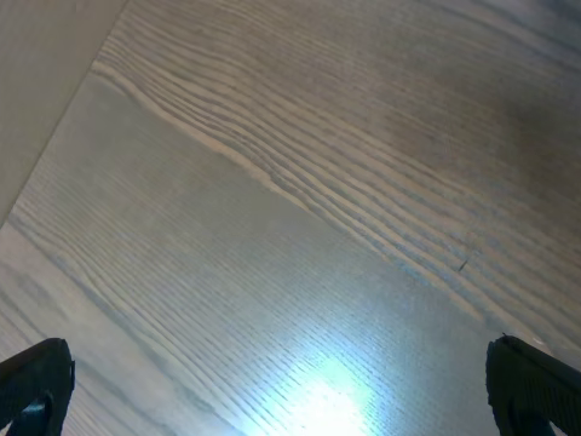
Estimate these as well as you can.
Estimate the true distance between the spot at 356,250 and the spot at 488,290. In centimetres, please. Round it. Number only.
10
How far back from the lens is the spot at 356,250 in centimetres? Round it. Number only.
32
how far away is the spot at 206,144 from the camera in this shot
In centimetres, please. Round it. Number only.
37
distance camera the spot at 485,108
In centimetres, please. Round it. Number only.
30
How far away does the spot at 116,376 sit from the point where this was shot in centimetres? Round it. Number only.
38
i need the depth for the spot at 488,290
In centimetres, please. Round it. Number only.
29
